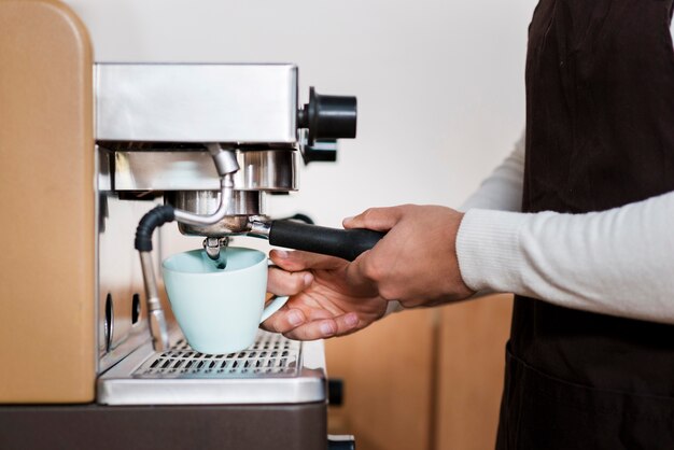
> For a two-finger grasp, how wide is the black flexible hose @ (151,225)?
0.5 in.
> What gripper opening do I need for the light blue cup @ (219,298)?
4.0 in.
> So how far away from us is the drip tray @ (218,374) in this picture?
34.2 in.
